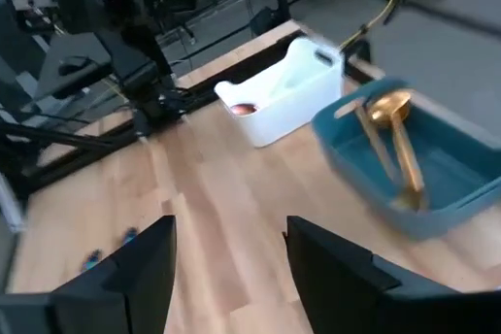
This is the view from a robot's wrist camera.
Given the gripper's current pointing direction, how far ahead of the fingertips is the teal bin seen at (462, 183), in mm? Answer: 248 mm
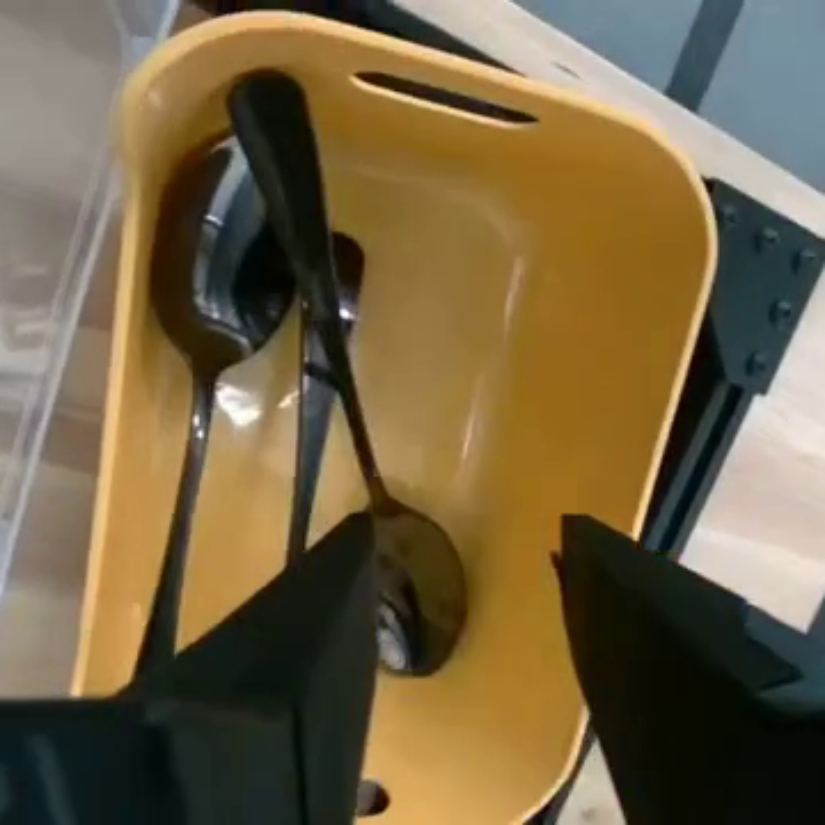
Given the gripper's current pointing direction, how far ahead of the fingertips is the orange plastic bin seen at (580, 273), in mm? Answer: 127 mm
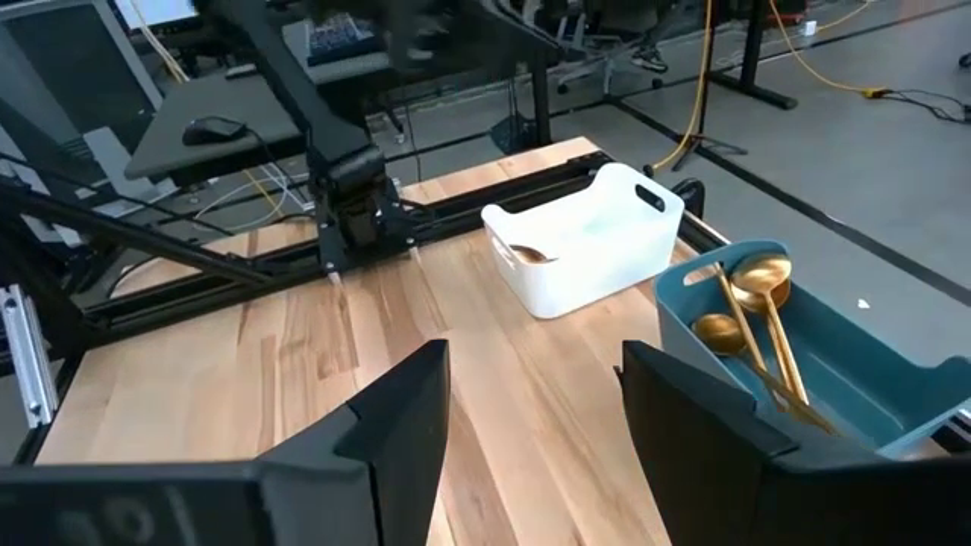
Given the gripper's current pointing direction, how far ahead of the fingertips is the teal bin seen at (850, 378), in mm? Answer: 254 mm
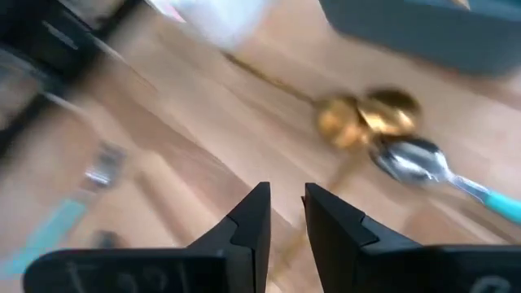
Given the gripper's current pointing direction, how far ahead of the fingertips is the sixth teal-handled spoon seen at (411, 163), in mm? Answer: 93 mm
